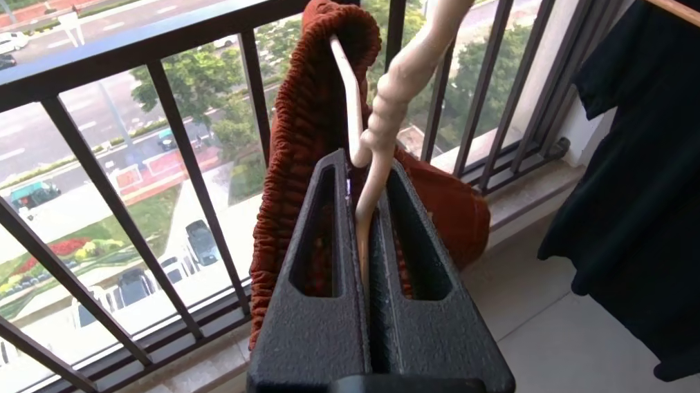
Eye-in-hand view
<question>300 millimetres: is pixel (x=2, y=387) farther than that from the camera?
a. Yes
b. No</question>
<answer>a. Yes</answer>
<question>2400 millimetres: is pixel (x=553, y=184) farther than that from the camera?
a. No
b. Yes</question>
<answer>a. No</answer>
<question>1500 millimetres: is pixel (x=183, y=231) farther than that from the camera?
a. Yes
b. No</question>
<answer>b. No</answer>
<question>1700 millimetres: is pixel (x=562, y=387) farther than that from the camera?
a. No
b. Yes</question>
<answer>a. No</answer>
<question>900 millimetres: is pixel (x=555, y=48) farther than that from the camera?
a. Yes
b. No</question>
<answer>a. Yes</answer>
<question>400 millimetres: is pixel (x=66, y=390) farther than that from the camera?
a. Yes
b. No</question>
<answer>a. Yes</answer>
